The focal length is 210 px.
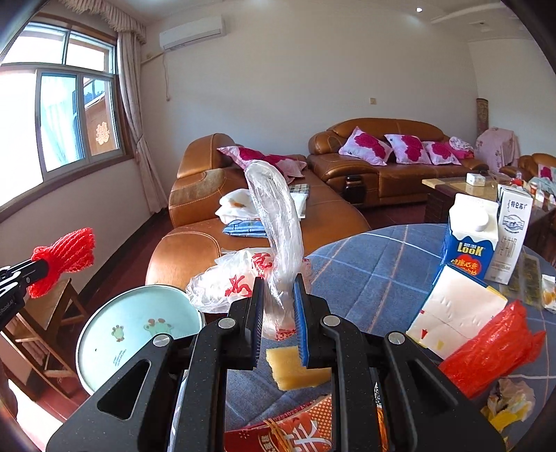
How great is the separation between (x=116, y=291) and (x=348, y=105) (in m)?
3.070

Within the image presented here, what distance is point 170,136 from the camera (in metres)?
2.222

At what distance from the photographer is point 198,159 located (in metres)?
1.298

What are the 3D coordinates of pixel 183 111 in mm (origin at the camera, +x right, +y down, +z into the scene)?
(-1097, -1394, 2123)

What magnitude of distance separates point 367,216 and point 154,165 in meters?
2.383

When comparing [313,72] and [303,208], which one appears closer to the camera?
[303,208]

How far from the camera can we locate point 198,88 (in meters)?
2.031

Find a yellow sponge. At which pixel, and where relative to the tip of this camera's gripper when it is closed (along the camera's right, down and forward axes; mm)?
(295, 369), offset (14, 64, 0)

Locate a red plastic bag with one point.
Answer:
(487,351)

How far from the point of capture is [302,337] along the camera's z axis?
0.071m

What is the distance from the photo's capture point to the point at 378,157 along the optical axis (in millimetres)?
1807

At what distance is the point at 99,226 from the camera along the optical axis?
1.386 meters

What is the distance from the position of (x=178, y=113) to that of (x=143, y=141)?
542 millimetres

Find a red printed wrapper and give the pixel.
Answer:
[288,435]

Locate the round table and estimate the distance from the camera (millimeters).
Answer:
(375, 264), 268 millimeters

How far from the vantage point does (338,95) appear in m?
2.181

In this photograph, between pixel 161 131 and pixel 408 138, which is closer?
pixel 408 138

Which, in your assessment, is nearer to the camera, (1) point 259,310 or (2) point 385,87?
(1) point 259,310

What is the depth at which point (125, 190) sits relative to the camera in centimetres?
182.5

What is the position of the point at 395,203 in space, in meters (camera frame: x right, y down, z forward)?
(1.113, -0.228, 1.761)

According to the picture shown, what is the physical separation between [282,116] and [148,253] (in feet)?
6.741
